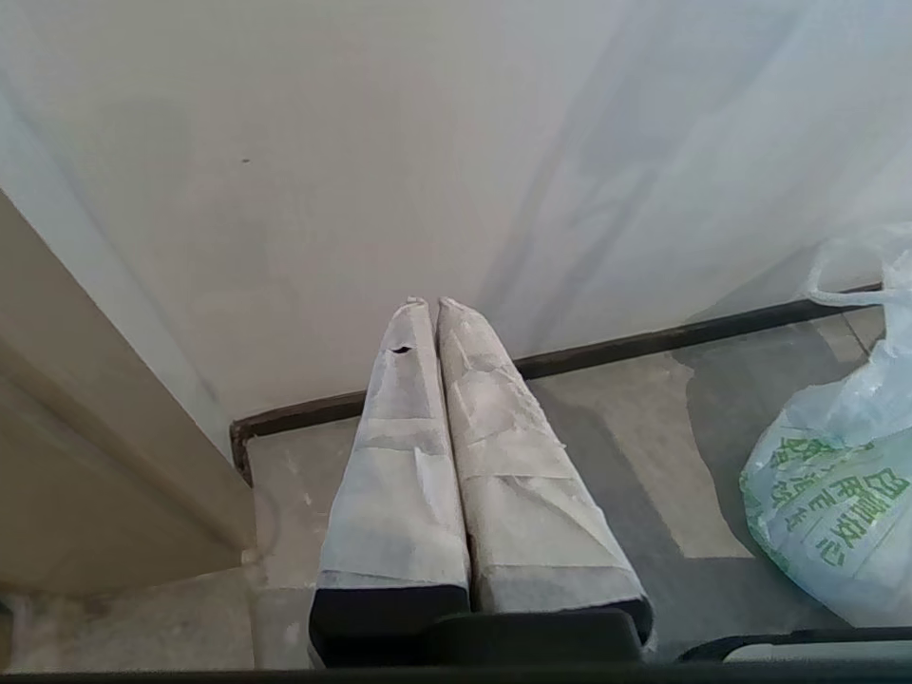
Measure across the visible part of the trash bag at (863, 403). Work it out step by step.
Physical span ≈ 38.2 cm
Edge pixels: (863, 232), (863, 626)
Span in pixels = 626 − 232 = 394 px
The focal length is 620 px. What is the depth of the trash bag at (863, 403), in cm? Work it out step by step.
Depth = focal length × physical span ÷ span in pixels = 620 × 38.2 ÷ 394 = 60.1 cm
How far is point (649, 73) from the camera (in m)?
0.40
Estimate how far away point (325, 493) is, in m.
0.73
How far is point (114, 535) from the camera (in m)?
0.49
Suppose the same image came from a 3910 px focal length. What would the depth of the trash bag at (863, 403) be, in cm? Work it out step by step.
Depth = focal length × physical span ÷ span in pixels = 3910 × 38.2 ÷ 394 = 379.1 cm
